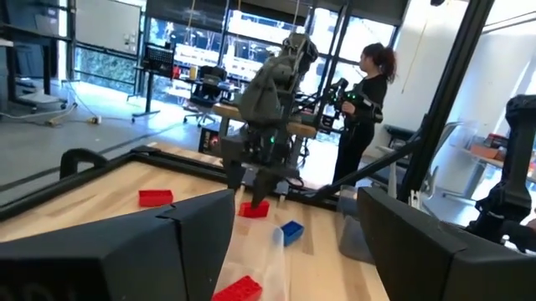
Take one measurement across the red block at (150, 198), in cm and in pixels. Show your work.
True size ~ 6.3 cm
Endpoints: (139, 198), (172, 198)
Apparent size = 172 - 139 = 33 px
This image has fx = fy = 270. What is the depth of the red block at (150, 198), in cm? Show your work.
Distance = focal length * true size / apparent size = 270 * 6.3 / 33 = 51.5 cm
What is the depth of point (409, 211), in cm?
8.1
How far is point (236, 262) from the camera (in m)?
0.447
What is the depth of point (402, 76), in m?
3.994
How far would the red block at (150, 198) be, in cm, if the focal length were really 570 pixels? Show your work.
Distance = focal length * true size / apparent size = 570 * 6.3 / 33 = 108.8 cm
